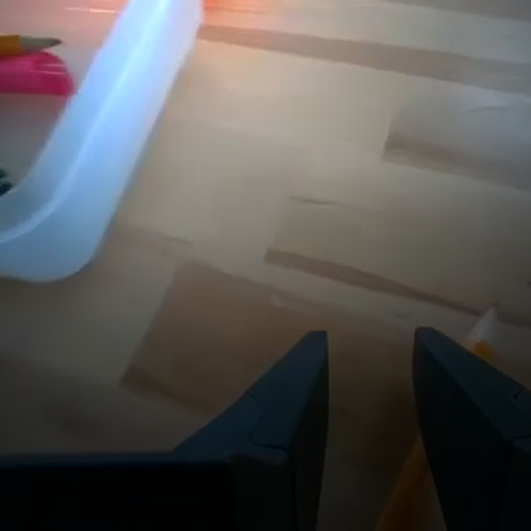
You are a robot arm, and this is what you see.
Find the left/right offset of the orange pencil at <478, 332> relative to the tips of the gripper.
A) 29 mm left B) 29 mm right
B)
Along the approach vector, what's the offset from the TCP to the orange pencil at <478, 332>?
10 mm
